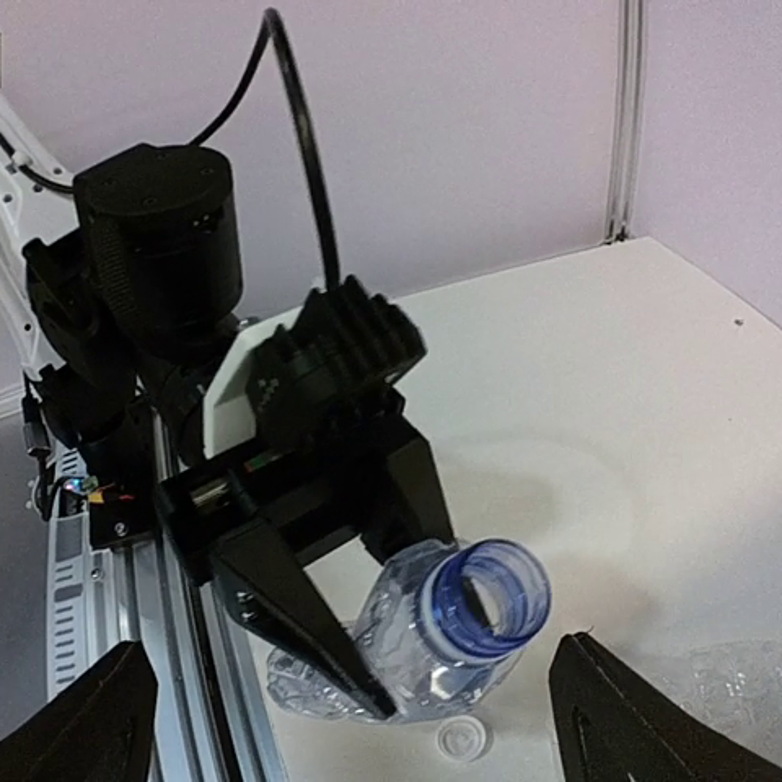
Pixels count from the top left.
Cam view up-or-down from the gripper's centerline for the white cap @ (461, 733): down
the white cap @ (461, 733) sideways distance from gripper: right 7cm
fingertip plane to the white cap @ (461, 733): 12cm
